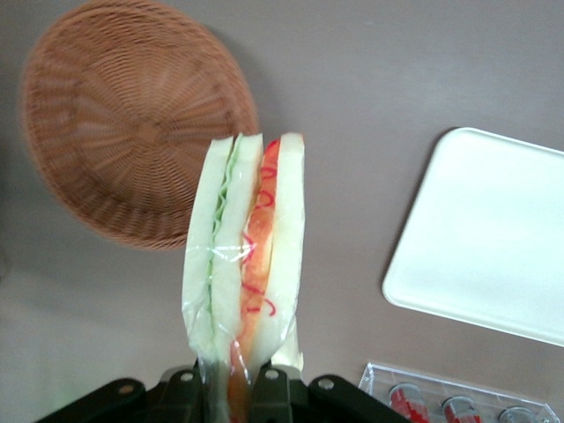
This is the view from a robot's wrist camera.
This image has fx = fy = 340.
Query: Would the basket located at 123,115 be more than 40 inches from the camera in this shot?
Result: no
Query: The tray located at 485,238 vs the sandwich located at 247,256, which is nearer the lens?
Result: the sandwich
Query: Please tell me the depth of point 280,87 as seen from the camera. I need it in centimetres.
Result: 42.8 centimetres
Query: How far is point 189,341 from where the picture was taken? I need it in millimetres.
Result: 127 millimetres
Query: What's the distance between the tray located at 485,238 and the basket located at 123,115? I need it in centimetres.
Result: 51.4 centimetres
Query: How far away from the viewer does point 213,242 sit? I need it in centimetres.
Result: 13.6 centimetres
